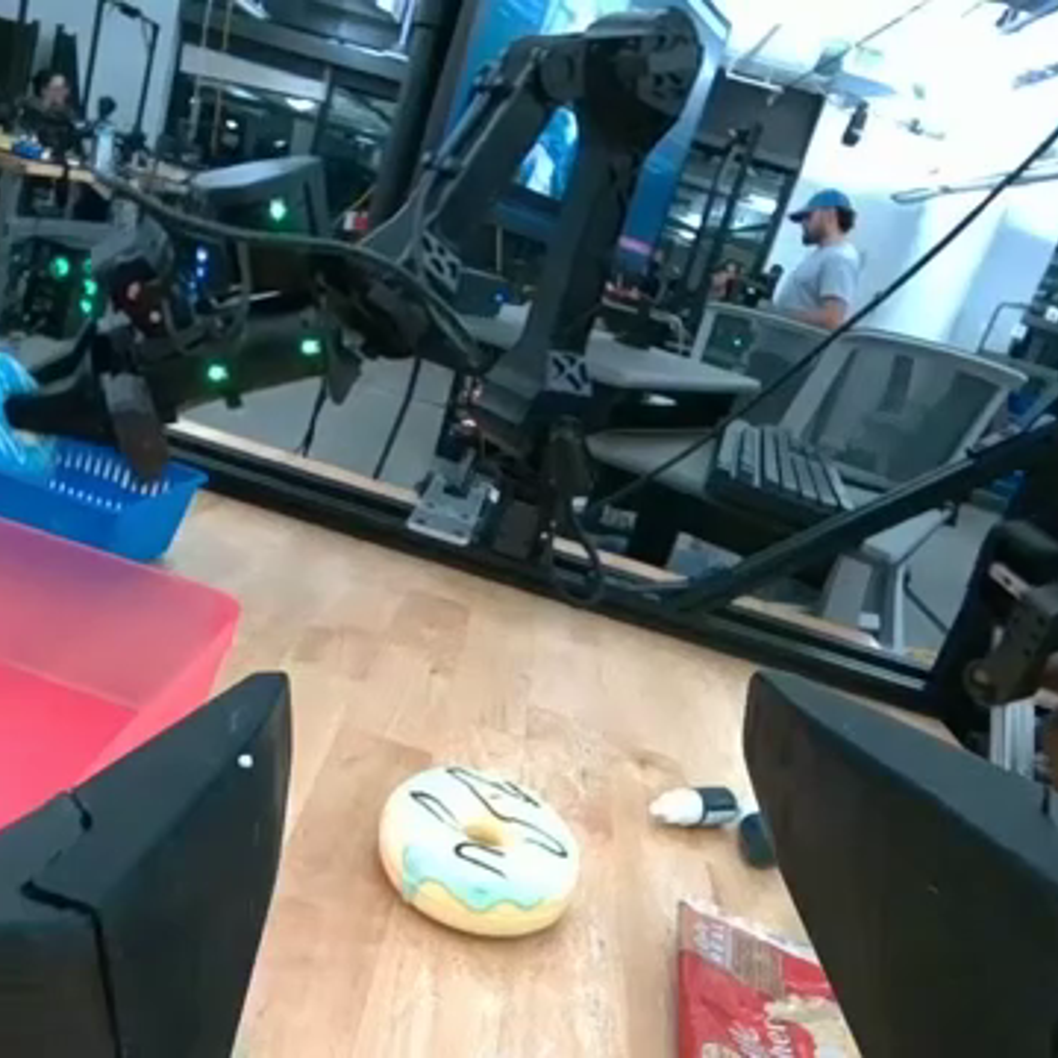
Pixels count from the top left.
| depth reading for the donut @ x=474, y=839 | 37.5 cm |
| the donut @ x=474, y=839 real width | 8.0 cm |
